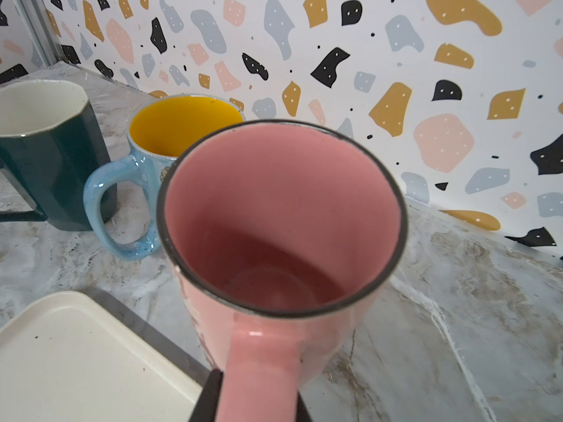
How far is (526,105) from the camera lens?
0.29 meters

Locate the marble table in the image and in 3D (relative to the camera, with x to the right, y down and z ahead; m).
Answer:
(483, 343), at (0.160, 0.101, 0.243)

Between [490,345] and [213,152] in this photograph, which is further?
[490,345]

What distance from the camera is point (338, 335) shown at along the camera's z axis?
0.278 ft

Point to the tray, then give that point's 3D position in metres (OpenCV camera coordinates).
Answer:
(28, 387), at (-0.173, 0.113, 0.169)

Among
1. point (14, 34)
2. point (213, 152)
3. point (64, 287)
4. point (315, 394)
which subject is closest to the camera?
point (213, 152)

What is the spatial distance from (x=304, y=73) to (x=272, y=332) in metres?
0.34

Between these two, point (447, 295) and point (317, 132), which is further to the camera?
point (447, 295)

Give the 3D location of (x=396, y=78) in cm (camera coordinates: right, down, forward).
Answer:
(11.8, -12.9, 31.9)

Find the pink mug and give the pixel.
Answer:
(280,217)

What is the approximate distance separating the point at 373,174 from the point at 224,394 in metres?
0.09

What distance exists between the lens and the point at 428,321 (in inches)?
9.82

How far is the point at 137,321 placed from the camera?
212mm

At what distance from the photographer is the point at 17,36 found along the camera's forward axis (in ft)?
1.58

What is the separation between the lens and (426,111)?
1.061 feet

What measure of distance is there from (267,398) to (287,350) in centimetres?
1.2

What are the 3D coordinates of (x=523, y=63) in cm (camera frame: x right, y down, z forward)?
(20.3, -11.7, 27.2)

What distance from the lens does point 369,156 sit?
0.11 meters

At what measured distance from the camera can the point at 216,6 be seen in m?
0.36

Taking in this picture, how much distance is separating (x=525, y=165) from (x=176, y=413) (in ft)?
1.24
